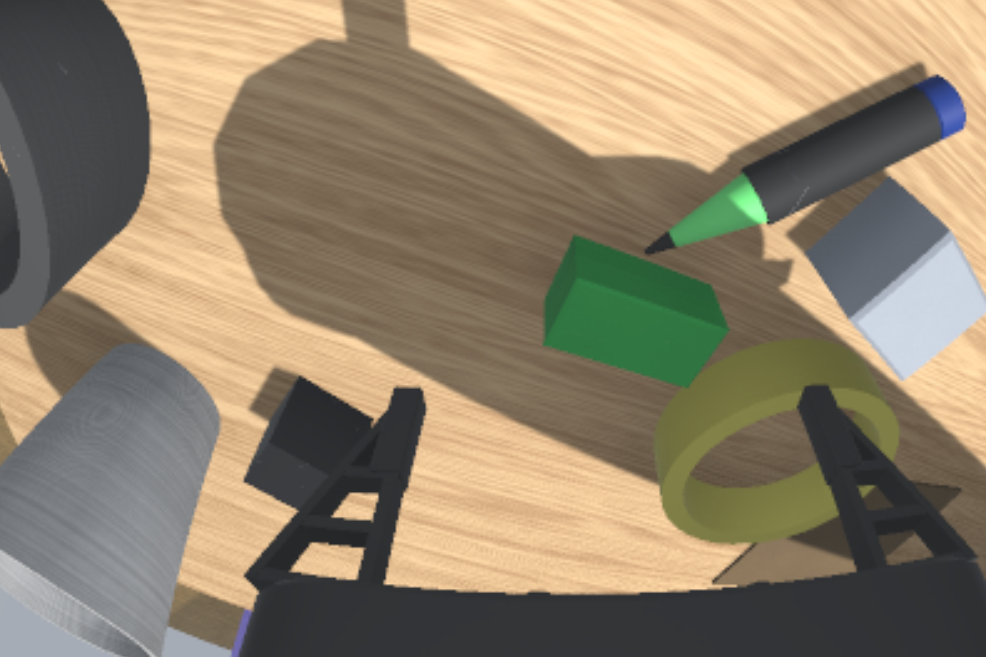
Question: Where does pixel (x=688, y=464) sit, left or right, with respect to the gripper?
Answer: right

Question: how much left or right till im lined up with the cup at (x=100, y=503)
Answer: left: 154 millimetres

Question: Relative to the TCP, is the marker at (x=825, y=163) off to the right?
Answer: yes

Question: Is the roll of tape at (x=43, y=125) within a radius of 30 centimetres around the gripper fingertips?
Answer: yes

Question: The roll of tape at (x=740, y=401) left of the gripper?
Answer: no

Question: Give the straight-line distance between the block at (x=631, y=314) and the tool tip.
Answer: 21 millimetres

